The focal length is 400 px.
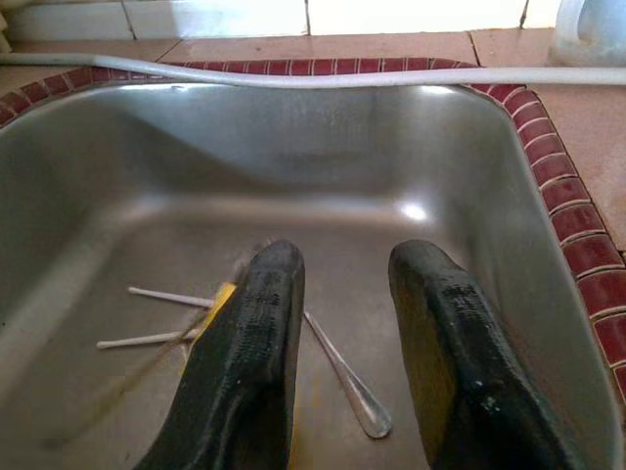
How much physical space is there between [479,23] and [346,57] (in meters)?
0.122

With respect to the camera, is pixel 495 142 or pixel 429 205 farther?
pixel 429 205

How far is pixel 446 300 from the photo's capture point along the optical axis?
0.068 metres

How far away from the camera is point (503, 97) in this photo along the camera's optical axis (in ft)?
0.843

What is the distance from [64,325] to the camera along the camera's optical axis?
334 mm

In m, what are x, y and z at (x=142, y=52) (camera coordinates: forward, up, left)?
(0.369, 0.167, 0.159)

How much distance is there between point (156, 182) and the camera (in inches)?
15.67

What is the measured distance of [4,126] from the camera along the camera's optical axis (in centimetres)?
31.7

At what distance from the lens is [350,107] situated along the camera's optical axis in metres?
0.313

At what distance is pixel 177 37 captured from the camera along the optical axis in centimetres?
39.0

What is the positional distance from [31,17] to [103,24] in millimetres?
74

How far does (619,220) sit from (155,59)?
1.196 ft

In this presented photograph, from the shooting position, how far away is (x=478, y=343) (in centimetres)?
6.0

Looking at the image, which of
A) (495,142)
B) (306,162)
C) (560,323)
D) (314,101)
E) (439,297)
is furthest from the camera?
(306,162)

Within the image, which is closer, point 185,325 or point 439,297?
point 439,297

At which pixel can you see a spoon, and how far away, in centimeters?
(346, 387), 27.4 centimeters

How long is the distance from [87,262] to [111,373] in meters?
0.124

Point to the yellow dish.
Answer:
[222, 294]

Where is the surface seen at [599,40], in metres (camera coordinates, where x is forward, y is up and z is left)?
(0.245, 0.118, -0.179)
